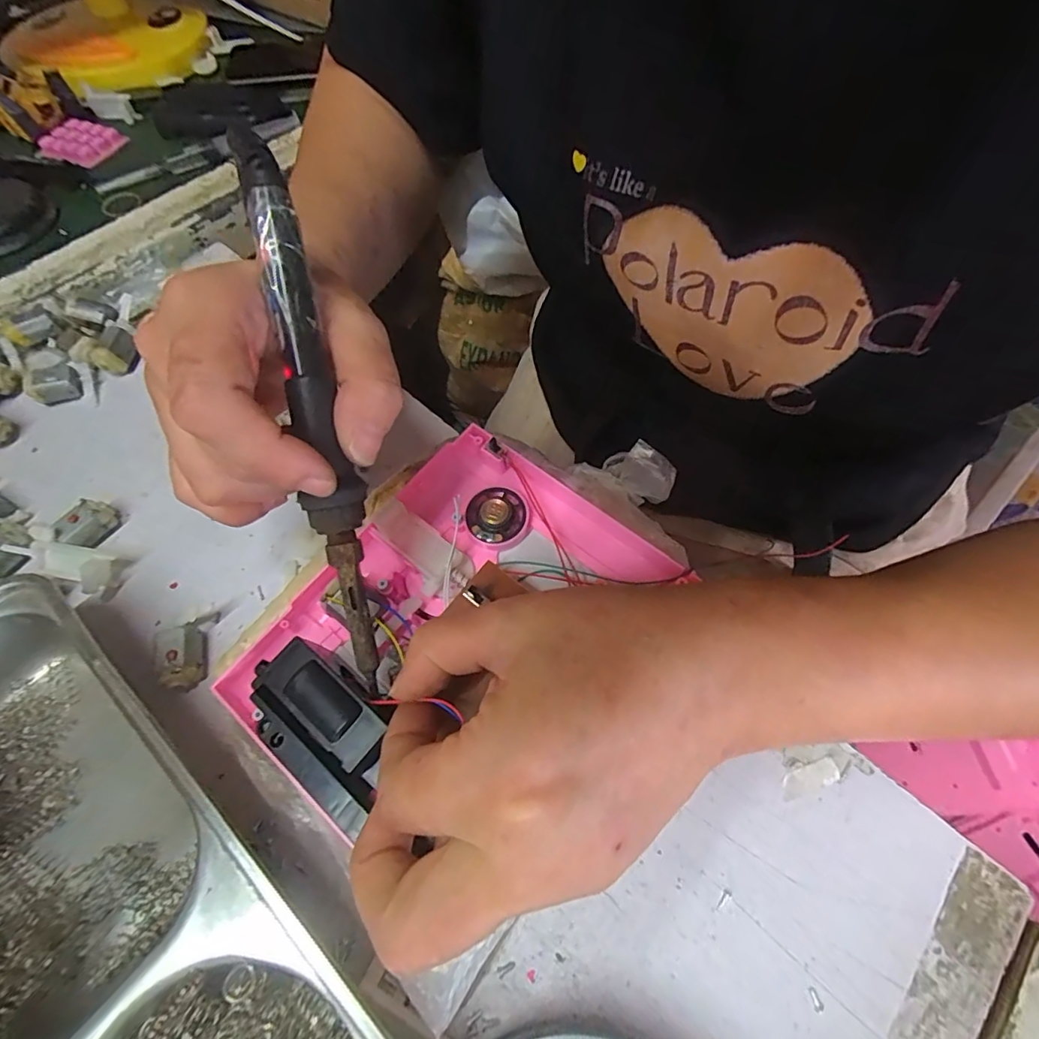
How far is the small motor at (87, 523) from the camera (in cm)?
27.7
